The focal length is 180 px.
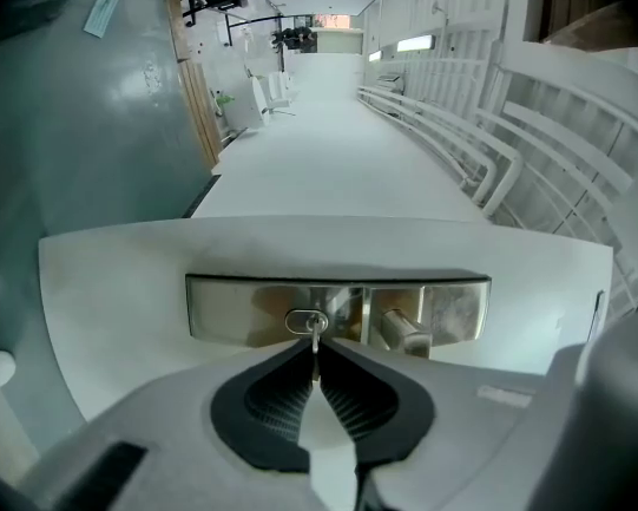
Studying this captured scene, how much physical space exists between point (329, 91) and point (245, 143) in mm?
3819

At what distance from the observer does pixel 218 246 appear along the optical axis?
0.142 metres

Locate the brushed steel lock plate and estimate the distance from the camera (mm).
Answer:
(248, 308), 142 mm

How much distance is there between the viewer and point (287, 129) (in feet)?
7.111

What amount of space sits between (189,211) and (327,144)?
1606 millimetres

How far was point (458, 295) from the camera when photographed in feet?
0.467

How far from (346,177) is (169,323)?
152.7cm

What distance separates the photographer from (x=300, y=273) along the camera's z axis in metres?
0.143

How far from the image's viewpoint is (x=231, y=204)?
3.797 feet

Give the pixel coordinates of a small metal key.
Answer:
[313, 331]

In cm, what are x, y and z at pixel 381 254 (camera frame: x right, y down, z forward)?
(5.2, -0.1, 14.4)

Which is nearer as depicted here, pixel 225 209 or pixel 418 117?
pixel 225 209

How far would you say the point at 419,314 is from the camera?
0.464ft

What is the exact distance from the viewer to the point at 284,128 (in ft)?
7.259

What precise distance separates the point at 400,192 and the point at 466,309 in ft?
4.619

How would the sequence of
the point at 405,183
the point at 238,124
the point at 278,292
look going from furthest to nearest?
the point at 238,124
the point at 405,183
the point at 278,292

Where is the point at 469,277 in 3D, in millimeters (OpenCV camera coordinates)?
(147, 22, 146)

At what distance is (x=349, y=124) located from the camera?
237.2cm

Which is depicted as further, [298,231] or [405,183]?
[405,183]
